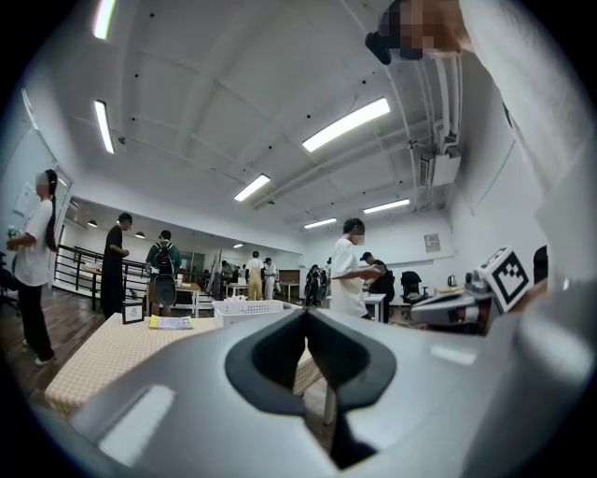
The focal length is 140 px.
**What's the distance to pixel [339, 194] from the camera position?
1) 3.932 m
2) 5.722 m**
1

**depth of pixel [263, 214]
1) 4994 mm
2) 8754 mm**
1

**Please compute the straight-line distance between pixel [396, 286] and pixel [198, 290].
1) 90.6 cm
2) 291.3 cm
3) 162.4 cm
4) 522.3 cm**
4

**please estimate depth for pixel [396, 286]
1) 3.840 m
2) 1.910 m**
1

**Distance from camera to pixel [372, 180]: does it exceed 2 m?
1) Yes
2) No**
1

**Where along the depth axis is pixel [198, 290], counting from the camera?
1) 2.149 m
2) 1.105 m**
1

